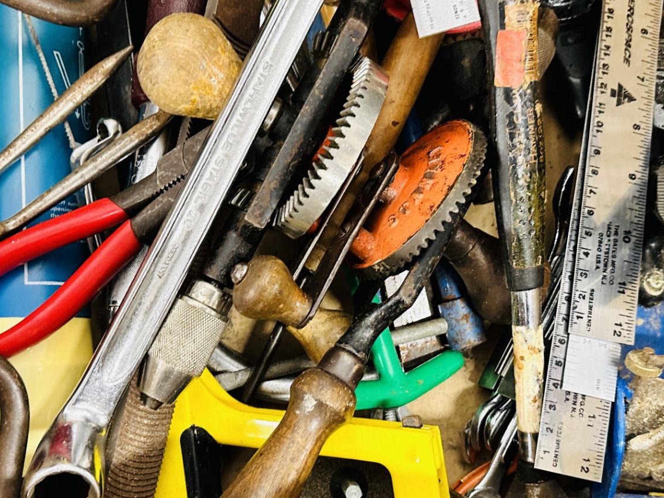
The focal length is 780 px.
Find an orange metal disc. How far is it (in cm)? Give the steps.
Position in the image: (421, 191)
Endpoints: (358, 268), (473, 126)
Span in the image = sqrt((473 - 358)^2 + (268 - 126)^2) = 183 px
Physical span: about 7.2 cm
Depth = focal length * physical span / span in the image = 780 * 7.2 / 183 = 30.7 cm
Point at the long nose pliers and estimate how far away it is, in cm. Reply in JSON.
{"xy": [53, 236], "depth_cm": 31.3}
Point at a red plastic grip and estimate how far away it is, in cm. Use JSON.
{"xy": [47, 310], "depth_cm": 31.4}
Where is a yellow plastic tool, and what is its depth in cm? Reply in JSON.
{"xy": [350, 444], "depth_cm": 32.2}
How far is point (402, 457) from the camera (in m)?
0.316
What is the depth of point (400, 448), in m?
0.316
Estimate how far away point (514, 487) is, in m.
0.348
